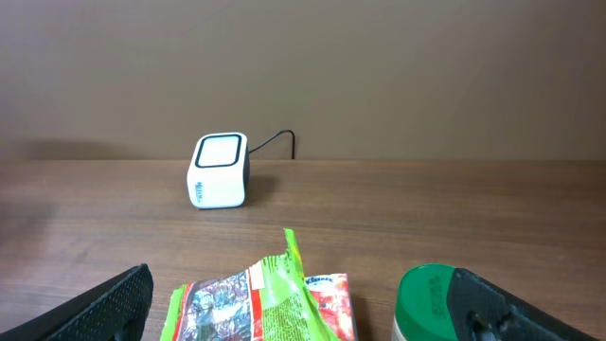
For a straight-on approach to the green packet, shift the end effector 0.040 meters to the left and 0.151 meters down.
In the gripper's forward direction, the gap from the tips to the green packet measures 0.124 meters.
